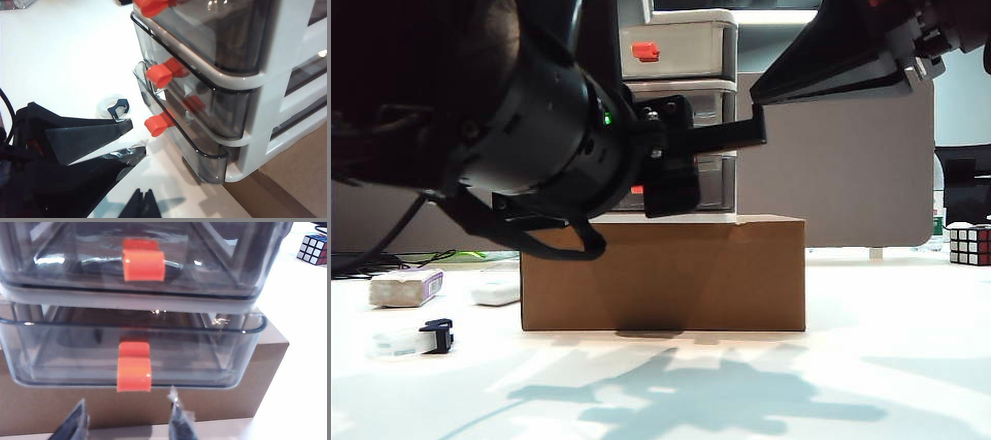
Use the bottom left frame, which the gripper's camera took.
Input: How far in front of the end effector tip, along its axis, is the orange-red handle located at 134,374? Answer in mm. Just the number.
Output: 29
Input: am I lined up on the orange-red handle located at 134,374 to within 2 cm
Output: Yes.
